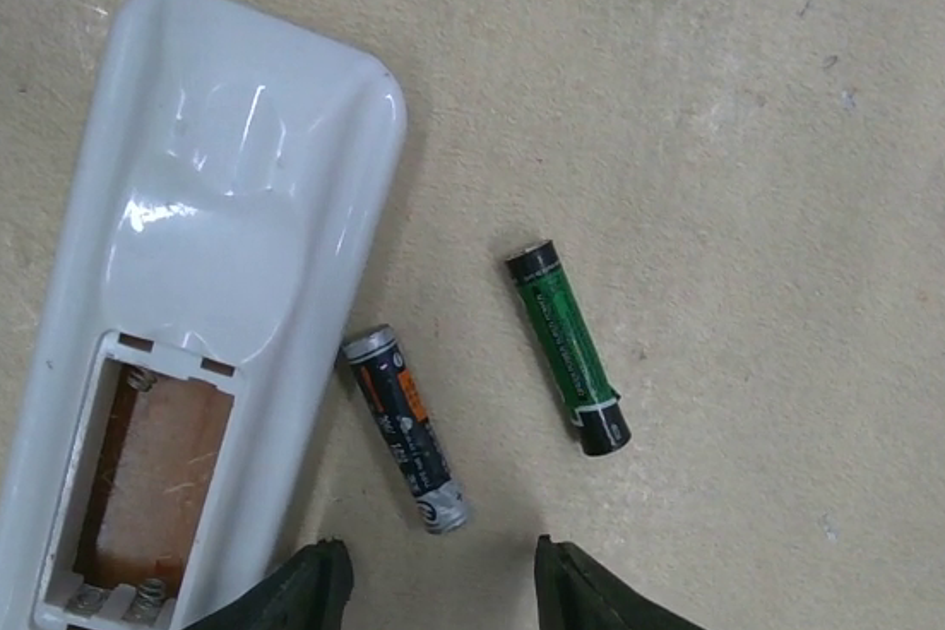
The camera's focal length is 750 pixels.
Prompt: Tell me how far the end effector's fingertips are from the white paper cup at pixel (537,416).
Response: The camera can't see the white paper cup from here.

Prompt: What is the remaining forward travel for the fingers to reach the white remote control at pixel (208,242)?
Response: 1.6 cm

